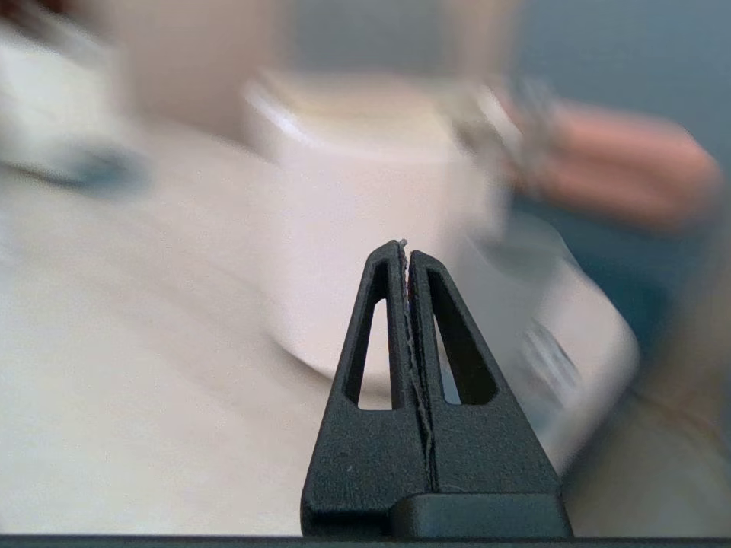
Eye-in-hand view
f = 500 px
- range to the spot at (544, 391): 46 cm
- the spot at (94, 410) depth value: 45 cm
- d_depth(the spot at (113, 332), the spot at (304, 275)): 11 cm
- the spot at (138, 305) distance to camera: 60 cm
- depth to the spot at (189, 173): 99 cm
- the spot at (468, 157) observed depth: 36 cm
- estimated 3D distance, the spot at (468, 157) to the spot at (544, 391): 23 cm
